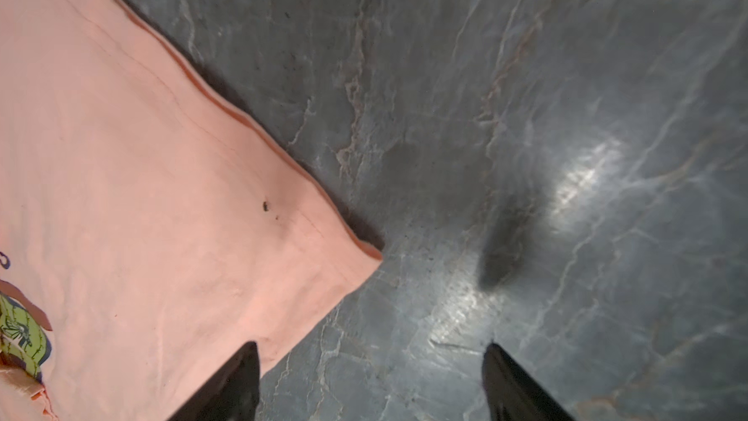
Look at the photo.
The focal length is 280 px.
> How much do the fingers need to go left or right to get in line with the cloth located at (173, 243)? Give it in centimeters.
About 10.8 centimetres to the left.
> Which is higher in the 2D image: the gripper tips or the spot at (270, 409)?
In the 2D image, the gripper tips appear higher than the spot at (270, 409).
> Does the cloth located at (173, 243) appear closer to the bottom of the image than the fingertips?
No.
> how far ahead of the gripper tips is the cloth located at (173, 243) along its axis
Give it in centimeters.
6.7 centimetres or so.
